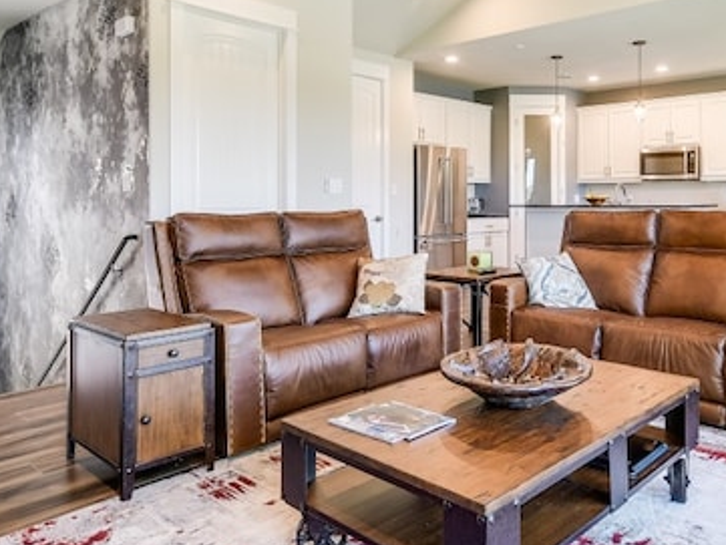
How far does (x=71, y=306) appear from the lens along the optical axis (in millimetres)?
4909

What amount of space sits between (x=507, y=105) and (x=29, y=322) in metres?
5.54

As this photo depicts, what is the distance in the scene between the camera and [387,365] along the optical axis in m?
3.39

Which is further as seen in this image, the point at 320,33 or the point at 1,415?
the point at 320,33

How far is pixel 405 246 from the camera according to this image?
676 cm

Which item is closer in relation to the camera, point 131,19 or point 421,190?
point 131,19

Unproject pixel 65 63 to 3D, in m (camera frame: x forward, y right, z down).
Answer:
(4.92, -2.15, -1.55)

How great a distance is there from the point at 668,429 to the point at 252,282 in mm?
2087

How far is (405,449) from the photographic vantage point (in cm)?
180

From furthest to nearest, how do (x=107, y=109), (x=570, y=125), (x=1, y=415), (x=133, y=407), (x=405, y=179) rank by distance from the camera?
(x=570, y=125) → (x=405, y=179) → (x=107, y=109) → (x=1, y=415) → (x=133, y=407)

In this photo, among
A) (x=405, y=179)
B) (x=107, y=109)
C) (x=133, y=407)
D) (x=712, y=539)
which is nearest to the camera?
(x=712, y=539)

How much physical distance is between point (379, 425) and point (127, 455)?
3.68 ft

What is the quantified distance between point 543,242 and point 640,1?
3850mm

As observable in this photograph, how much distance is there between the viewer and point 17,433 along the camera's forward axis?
3.37 meters

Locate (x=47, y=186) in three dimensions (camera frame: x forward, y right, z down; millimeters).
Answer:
(5202, -2354, -684)

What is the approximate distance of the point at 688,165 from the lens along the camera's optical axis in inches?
270

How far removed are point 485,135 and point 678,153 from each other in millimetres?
2320

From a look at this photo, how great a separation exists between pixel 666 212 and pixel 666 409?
6.42 ft

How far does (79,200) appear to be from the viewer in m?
4.75

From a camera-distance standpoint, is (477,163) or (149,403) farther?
(477,163)

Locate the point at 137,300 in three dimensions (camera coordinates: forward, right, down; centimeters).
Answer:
(413, -132, 14)

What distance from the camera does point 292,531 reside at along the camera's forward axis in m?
2.27

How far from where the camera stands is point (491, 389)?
77.4 inches
